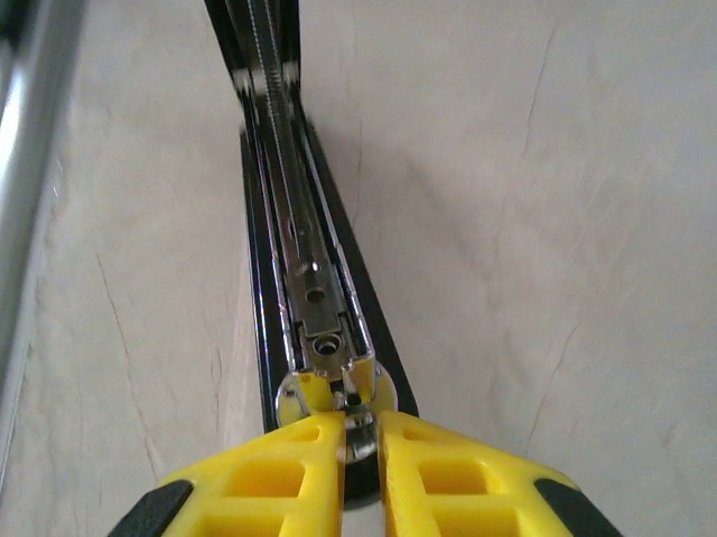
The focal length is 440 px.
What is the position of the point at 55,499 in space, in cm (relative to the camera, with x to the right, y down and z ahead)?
(-12.1, 9.4, 17.8)

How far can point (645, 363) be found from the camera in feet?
0.495

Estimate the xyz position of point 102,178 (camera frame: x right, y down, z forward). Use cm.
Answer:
(-12.0, -4.4, 20.9)

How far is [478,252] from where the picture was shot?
0.170 metres

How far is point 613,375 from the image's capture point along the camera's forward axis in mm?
152

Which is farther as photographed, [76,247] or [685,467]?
[76,247]

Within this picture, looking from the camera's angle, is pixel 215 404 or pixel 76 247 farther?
pixel 76 247

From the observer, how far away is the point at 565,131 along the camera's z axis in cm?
17.4

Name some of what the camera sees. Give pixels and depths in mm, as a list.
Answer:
- magazine [308,257]: 93 mm

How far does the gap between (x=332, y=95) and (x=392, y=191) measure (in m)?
0.055

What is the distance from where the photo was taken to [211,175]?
19.9 centimetres

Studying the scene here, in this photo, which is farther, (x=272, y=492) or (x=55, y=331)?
(x=55, y=331)

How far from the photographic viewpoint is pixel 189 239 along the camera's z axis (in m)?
0.193

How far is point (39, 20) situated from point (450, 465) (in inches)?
11.97

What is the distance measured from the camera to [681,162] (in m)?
0.164

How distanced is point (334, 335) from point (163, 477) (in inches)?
5.18

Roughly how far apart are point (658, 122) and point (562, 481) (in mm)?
163

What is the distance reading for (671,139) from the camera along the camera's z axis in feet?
0.546
